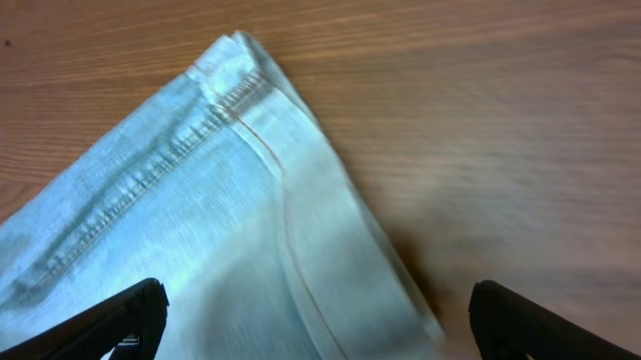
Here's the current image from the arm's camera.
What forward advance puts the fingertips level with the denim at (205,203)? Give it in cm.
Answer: around 10.2 cm
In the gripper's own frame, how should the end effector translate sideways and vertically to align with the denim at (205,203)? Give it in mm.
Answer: 69 mm left, then 25 mm down
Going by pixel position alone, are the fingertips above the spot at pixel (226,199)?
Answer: no
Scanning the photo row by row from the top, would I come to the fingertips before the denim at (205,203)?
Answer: no
